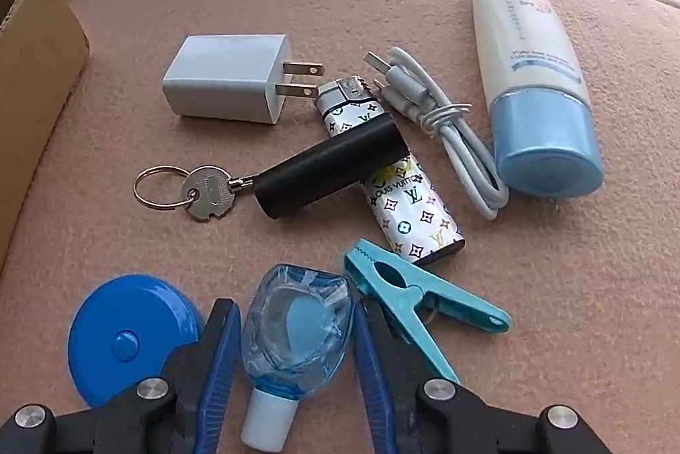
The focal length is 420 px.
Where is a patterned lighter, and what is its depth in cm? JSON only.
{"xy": [418, 226], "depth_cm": 12.7}
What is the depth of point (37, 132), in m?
0.169
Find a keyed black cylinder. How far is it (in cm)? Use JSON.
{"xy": [351, 157], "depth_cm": 12.9}
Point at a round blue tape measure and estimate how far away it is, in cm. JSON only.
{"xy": [134, 320], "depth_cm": 12.0}
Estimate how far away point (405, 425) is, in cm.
7.0
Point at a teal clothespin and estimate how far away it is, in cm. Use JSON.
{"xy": [402, 287], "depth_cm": 11.9}
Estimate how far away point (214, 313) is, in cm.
10.9
